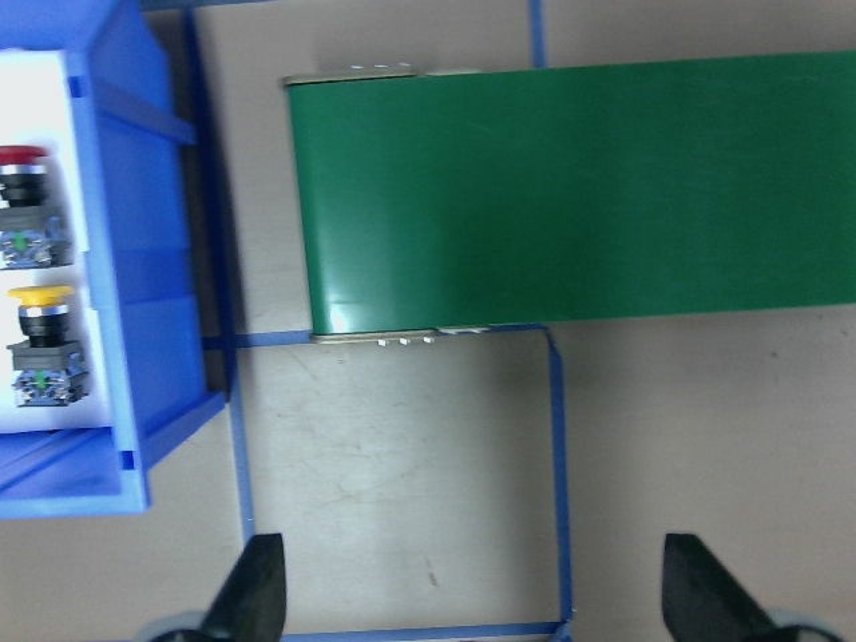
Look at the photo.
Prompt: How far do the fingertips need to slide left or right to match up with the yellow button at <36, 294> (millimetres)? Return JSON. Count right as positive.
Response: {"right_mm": -267}

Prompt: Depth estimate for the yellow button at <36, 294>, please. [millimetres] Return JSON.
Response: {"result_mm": 397}

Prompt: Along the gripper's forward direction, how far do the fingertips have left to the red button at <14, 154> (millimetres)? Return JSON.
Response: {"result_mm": 235}

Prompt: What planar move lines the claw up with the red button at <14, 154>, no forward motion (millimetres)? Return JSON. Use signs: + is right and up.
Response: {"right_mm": -272, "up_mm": 136}

